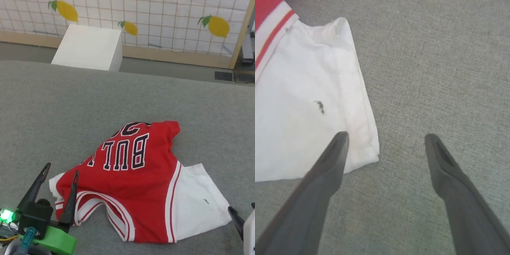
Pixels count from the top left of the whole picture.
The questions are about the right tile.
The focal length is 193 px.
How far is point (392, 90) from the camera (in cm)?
14.9
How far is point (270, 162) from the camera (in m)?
0.141
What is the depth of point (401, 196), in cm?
13.0
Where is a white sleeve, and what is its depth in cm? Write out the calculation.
Location: (293, 97)
Edge pixels: (283, 35), (298, 178)
Size in pixels = √((298 − 283)² + (178 − 35)²) = 144 px
Physical size ≈ 11.5 cm
Depth = focal length × physical size ÷ size in pixels = 193 × 11.5 ÷ 144 = 15.4 cm
